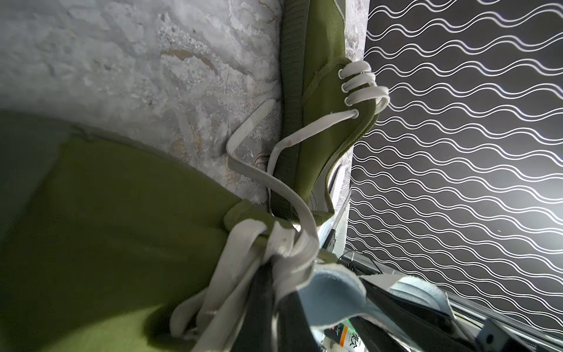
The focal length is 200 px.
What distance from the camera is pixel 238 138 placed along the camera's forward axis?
171mm

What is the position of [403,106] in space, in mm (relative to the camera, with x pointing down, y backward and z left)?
(-156, -540, -347)

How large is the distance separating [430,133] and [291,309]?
0.633 metres

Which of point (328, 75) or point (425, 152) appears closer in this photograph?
point (328, 75)

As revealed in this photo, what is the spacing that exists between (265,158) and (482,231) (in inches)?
27.86

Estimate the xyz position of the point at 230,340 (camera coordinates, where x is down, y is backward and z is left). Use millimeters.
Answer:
(62, -75, 18)

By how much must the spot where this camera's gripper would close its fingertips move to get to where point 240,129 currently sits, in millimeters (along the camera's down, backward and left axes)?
(-81, -75, 32)

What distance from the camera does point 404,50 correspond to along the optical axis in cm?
49.5

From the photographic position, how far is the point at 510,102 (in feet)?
1.426

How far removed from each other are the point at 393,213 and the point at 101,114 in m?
0.776

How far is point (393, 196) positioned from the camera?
65.2 cm

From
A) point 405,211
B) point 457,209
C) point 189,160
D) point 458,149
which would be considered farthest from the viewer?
point 405,211

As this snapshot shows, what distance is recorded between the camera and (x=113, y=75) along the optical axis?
0.304ft

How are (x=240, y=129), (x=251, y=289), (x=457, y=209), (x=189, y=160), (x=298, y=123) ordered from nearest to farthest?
(x=251, y=289)
(x=189, y=160)
(x=240, y=129)
(x=298, y=123)
(x=457, y=209)

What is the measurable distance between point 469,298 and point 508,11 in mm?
764

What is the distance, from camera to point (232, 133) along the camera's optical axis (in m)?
0.165

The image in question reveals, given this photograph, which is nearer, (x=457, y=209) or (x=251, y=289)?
(x=251, y=289)

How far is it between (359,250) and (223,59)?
874 mm

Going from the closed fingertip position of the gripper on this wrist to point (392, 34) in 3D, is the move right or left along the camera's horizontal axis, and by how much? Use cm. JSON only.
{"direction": "right", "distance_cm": 29.1}

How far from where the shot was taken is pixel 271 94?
7.80 inches

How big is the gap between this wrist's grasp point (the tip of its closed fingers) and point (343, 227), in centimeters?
69.6

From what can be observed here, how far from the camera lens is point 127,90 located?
0.098m

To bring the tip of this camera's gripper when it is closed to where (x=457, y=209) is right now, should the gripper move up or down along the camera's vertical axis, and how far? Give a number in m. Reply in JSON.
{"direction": "down", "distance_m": 0.065}

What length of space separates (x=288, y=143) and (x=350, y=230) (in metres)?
0.726

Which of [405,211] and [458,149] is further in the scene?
[405,211]

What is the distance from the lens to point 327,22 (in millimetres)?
180

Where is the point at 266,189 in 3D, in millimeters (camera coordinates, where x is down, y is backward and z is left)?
(23, -224, 12)
